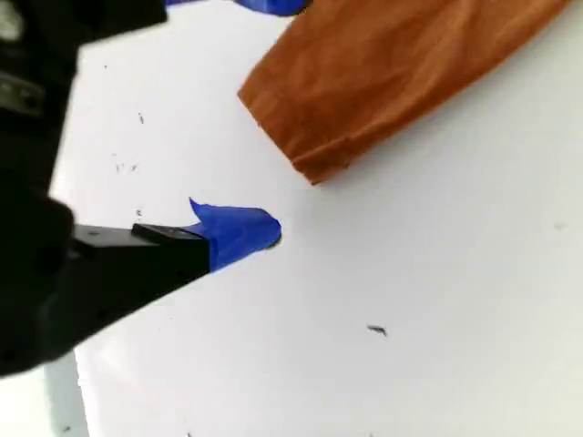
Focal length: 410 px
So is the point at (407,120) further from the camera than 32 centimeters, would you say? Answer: No.
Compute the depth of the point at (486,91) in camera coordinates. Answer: 0.153 meters from the camera.
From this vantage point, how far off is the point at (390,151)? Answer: 0.172 meters, roughly.
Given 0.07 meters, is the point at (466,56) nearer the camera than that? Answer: No.
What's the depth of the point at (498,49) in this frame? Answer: Estimated at 0.145 meters.
